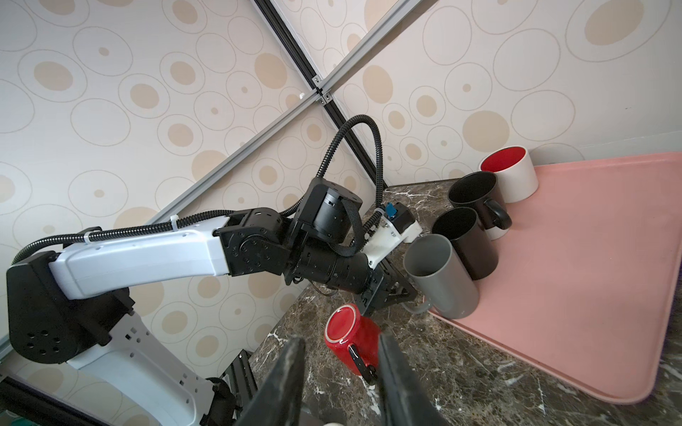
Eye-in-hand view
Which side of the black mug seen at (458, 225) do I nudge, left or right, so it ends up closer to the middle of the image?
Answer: Right.
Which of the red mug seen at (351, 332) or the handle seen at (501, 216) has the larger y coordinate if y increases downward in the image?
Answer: The red mug.
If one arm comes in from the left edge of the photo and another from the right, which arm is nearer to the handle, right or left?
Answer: Right.
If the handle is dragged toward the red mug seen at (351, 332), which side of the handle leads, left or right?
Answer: Left.
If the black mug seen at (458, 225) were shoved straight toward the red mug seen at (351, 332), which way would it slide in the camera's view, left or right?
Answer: Left.
